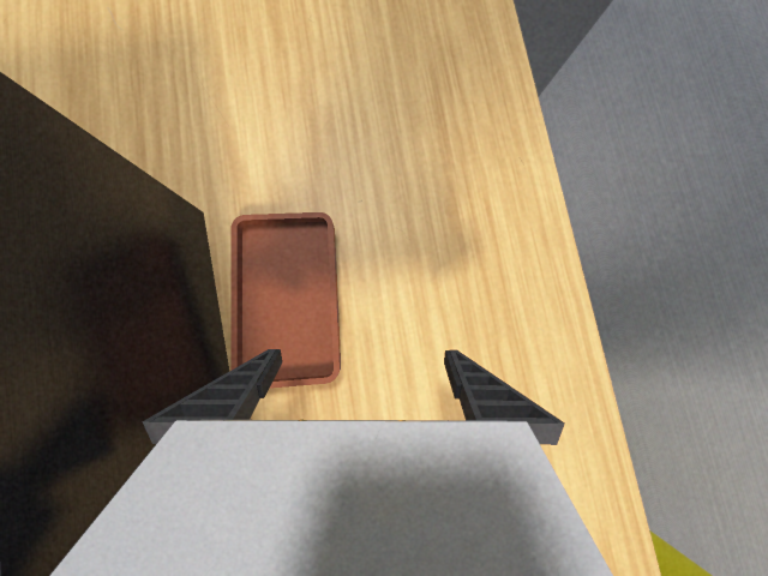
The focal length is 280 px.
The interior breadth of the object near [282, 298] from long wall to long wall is 6.0 centimetres.
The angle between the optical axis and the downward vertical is 8°.
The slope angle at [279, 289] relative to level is 0°.
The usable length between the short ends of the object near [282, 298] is 10.8 centimetres.
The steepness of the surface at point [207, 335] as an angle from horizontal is 90°.
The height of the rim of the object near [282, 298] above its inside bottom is 0.8 centimetres.
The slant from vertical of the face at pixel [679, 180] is 0°.
